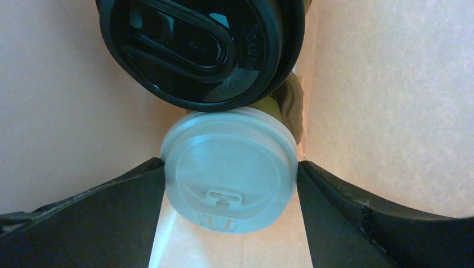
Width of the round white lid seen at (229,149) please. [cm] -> 7.2 cm.
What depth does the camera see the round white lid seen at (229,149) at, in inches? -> 4.9 in.
